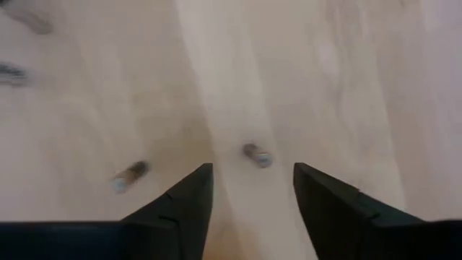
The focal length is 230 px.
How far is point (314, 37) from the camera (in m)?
0.167
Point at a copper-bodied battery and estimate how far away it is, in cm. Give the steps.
Location: (127, 177)
Opposite edges: (114, 188), (145, 162)
Span in the image = sqrt((145 - 114)^2 + (188 - 162)^2) = 40 px
Actual span: about 2.5 cm
Depth = focal length * actual span / span in the image = 230 * 2.5 / 40 = 14.4 cm
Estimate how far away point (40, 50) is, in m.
0.148
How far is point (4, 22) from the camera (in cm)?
14.5
